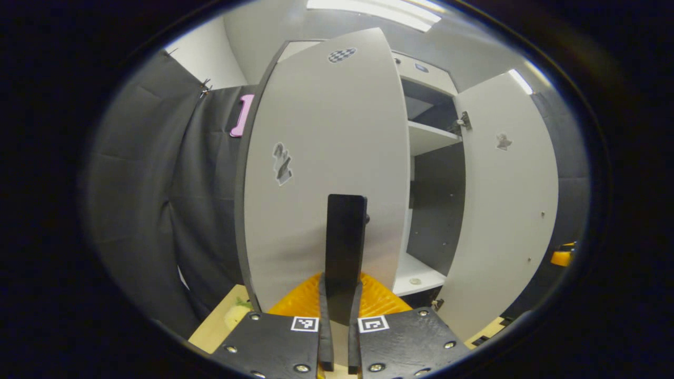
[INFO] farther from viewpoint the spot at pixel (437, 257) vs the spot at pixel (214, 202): spot at pixel (214, 202)
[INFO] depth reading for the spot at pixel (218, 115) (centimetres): 70
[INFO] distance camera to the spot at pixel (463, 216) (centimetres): 33
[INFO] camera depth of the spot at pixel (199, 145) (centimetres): 67
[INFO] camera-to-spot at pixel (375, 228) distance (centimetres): 18
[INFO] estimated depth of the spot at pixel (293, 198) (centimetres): 18
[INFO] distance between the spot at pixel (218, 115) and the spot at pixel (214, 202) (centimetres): 58
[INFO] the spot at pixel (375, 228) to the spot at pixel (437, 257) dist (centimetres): 39
